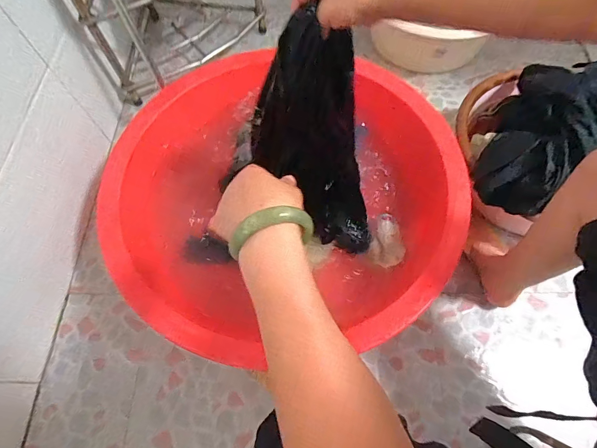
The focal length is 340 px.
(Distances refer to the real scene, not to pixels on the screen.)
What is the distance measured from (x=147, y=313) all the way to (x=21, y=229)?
1.419ft

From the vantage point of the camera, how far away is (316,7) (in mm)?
395

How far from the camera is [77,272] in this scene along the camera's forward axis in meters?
0.75

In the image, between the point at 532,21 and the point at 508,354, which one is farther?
the point at 508,354

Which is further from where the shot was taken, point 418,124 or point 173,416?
point 418,124

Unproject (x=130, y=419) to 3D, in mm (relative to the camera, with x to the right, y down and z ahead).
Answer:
(-311, 363, 631)

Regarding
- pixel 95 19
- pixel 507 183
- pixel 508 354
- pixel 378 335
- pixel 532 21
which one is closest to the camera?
pixel 532 21

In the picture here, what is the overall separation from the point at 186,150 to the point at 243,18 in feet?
1.97

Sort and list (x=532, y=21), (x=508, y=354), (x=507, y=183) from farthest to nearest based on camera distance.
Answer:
(x=508, y=354), (x=507, y=183), (x=532, y=21)

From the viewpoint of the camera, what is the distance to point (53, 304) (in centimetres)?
74.7

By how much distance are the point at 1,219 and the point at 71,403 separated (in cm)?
40.9

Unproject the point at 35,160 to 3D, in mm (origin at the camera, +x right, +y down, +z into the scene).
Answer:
(-601, -146, 780)

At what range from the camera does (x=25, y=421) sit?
0.64 meters

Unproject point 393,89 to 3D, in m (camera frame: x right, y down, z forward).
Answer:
(0.210, -0.297, 0.751)

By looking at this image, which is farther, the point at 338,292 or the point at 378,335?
the point at 338,292

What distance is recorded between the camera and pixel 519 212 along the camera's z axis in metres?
0.61

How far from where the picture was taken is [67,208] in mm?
830

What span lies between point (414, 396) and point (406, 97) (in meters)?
0.60

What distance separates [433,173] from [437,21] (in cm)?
41.8

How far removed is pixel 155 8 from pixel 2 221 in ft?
2.50

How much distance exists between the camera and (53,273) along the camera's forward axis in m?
0.77

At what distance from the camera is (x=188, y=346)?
0.52 metres

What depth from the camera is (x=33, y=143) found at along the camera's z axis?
77.2cm
